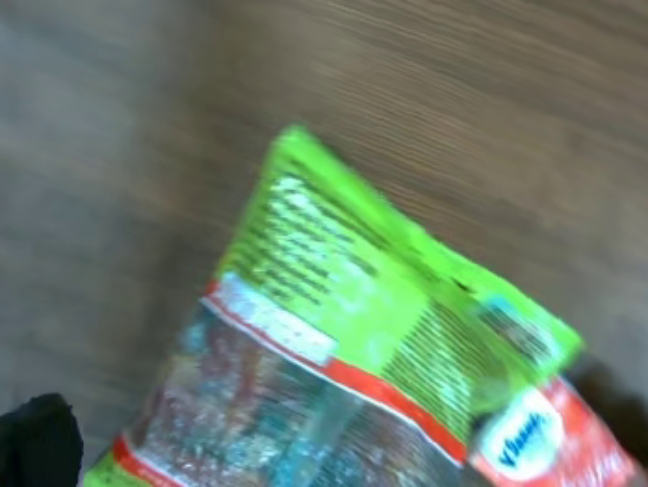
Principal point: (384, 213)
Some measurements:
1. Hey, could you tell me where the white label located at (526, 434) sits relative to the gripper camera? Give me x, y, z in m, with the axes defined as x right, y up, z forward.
[0.058, -0.089, 0.243]
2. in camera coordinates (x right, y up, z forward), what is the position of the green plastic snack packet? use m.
[-0.007, -0.046, 0.219]
